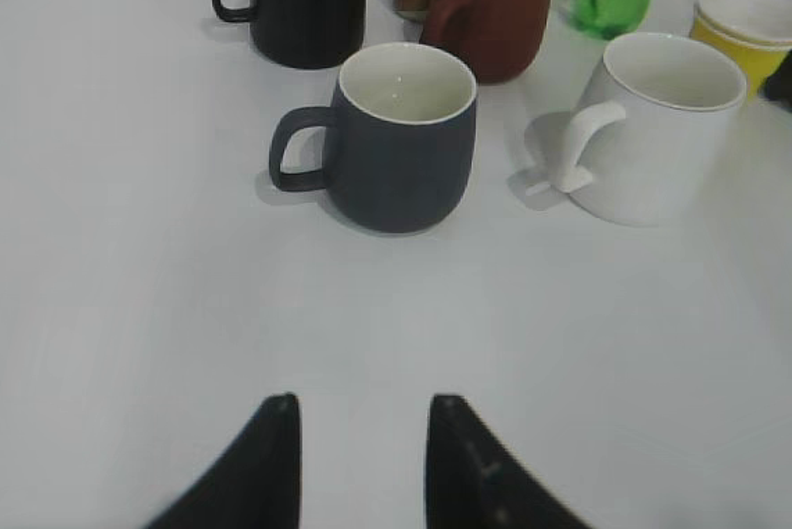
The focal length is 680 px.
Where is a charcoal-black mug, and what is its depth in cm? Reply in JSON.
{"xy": [398, 133], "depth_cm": 35.2}
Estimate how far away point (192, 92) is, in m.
0.491
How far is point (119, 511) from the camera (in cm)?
28.5
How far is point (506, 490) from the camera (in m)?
0.085
